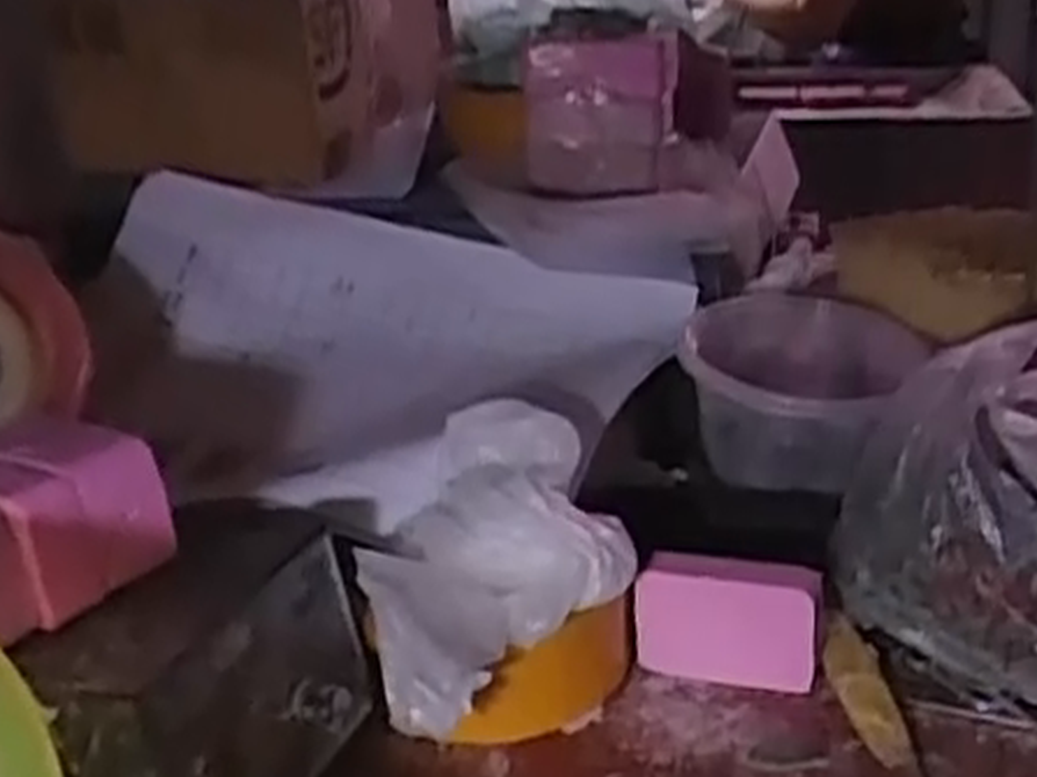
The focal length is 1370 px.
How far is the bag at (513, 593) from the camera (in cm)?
48.7
